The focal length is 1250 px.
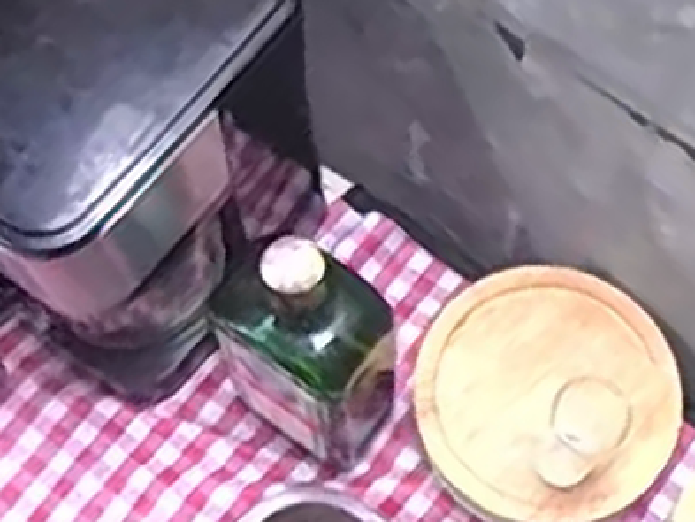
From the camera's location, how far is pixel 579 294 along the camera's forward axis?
29.35 inches

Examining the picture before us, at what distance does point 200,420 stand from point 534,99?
0.292 metres

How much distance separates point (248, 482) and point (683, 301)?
0.280 meters

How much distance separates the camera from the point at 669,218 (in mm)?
648

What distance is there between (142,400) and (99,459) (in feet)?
0.143

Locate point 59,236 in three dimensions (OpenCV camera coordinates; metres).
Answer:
(-0.130, -0.011, 0.568)

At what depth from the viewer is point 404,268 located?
0.818 metres

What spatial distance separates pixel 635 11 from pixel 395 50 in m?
0.187

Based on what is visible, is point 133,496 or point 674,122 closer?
point 674,122

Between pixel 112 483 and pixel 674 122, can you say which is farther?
pixel 112 483

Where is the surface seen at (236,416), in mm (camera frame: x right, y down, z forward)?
(-69, 97, 776)

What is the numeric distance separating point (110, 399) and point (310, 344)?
0.674 feet

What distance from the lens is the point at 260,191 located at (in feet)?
2.688

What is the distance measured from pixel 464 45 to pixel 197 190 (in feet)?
0.523

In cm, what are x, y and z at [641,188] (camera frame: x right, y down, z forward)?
(15.2, -3.8, 64.8)

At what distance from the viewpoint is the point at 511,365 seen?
735 millimetres

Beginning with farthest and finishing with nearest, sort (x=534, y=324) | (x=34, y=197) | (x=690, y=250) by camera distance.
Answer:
(x=534, y=324), (x=690, y=250), (x=34, y=197)

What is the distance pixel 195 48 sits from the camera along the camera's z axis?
23.83 inches

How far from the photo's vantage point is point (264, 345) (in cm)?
64.7

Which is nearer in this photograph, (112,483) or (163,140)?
(163,140)

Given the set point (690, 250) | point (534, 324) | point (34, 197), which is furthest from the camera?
point (534, 324)

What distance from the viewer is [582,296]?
74.5cm

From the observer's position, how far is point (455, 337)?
73.7 cm
